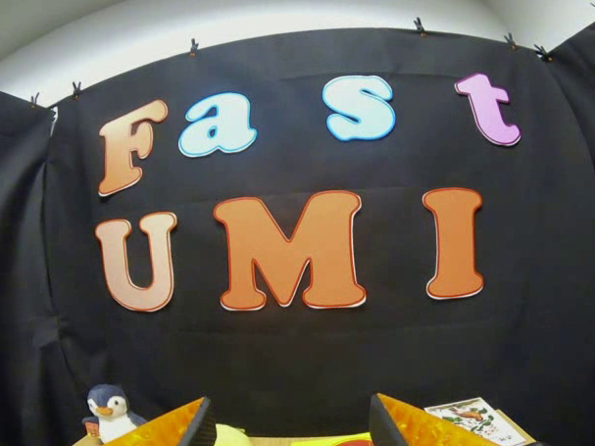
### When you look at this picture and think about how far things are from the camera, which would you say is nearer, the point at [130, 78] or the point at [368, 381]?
The point at [368, 381]

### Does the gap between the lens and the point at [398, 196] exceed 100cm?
Nope

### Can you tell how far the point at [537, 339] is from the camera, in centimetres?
63.1cm

